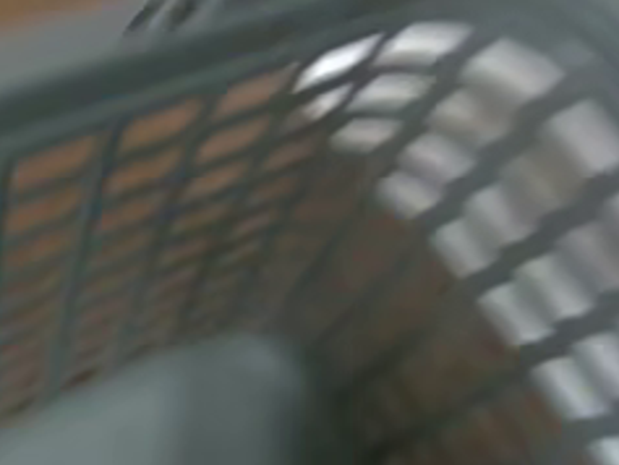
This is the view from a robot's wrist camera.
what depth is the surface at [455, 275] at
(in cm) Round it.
around 37 centimeters

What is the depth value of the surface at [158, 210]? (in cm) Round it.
around 30 centimeters

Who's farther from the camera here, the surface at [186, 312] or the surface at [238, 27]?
the surface at [186, 312]

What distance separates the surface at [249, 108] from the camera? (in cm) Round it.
around 28 centimeters

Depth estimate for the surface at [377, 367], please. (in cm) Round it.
around 42 centimeters

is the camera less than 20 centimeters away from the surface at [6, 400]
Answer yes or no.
no

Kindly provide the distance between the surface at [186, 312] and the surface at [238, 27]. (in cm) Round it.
around 18 centimeters

